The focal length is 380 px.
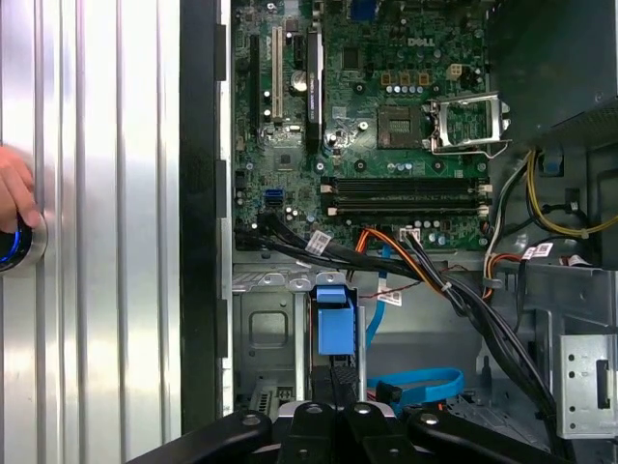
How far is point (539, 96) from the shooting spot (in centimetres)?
30.4

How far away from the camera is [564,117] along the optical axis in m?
0.277

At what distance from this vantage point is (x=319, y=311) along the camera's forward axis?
0.221 m

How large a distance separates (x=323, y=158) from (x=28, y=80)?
0.302m

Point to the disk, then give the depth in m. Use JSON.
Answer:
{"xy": [330, 328], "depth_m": 0.223}

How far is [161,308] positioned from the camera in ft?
1.243

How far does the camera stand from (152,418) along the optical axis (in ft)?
1.231

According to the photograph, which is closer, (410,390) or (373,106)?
(410,390)

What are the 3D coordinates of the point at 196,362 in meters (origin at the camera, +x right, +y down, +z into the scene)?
(-0.059, 0.067, 0.203)

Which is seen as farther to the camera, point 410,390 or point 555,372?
point 555,372

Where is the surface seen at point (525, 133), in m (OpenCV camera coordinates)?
(0.187, -0.087, 0.324)

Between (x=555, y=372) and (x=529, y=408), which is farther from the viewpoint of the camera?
(x=529, y=408)

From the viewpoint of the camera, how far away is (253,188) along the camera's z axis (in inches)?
14.27

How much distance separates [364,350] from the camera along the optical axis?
0.759 ft

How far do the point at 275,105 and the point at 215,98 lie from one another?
6.04 inches

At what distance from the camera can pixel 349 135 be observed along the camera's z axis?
0.368m

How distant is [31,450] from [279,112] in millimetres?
405

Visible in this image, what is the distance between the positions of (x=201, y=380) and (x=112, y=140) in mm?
280
